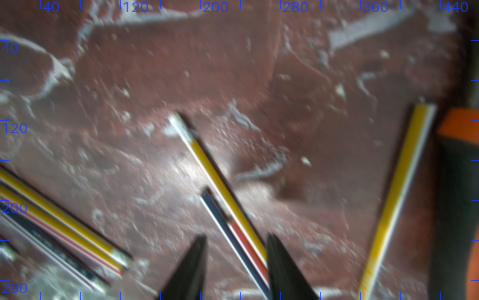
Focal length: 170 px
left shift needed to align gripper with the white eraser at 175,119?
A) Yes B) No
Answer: A
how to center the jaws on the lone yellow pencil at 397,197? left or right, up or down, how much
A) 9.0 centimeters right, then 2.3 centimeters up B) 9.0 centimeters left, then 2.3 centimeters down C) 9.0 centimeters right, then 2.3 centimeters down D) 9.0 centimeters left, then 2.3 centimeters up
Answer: A
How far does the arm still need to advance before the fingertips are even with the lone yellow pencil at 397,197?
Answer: 1.1 centimeters
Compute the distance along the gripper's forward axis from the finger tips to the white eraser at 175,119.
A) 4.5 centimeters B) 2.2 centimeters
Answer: A
